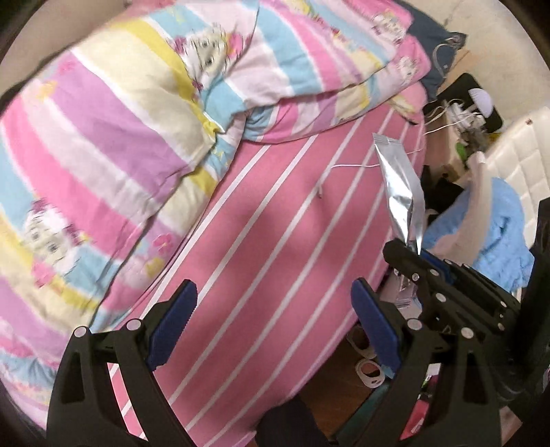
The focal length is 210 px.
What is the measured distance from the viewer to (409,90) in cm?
48.4

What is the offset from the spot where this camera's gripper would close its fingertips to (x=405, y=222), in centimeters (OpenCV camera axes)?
(9.8, -3.5, 0.4)

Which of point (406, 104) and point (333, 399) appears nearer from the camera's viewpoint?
point (406, 104)

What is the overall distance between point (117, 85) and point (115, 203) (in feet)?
0.477

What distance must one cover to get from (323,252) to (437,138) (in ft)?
2.269

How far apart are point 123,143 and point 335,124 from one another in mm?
410

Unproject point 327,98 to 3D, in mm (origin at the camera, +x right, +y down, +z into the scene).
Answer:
(104, -239, 346)

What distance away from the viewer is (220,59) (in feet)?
0.744

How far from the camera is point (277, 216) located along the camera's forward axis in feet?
1.275

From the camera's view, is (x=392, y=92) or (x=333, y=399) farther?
(x=333, y=399)

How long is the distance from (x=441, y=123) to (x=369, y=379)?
1266 millimetres

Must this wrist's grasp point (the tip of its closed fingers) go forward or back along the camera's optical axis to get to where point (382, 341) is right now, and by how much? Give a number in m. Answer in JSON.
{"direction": "back", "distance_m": 0.061}

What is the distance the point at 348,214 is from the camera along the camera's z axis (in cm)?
41.3

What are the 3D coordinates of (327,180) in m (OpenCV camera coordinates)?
(0.111, -0.088, 0.421)

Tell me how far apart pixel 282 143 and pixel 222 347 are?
1.366 ft

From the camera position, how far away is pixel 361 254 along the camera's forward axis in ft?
1.318

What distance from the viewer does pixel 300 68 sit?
0.269m

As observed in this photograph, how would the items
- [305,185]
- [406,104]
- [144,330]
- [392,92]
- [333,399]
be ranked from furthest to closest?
[333,399], [406,104], [392,92], [305,185], [144,330]

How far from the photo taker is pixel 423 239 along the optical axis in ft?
1.428

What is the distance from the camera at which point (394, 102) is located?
1.689 feet

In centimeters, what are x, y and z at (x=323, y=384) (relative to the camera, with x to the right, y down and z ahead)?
(24.3, 78.6, 78.8)

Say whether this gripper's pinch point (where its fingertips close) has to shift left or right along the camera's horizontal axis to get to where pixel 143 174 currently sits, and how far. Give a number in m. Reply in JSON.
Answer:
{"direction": "left", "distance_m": 0.157}

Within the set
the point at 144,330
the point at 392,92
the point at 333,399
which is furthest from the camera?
the point at 333,399

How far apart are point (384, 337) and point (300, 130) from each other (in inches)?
14.88

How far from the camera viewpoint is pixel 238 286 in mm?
350

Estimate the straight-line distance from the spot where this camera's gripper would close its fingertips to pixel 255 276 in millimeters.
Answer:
237

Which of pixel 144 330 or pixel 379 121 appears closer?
pixel 144 330
